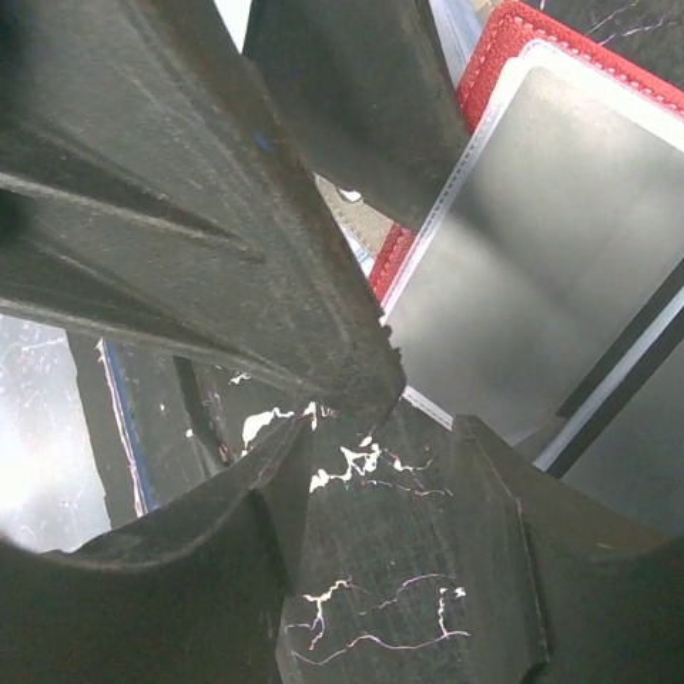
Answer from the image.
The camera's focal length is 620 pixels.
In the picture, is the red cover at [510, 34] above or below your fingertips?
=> above
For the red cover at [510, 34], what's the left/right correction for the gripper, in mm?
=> 29 right
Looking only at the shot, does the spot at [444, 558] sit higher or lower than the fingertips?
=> lower
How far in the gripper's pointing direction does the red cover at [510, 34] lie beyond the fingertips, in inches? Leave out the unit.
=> 2.2
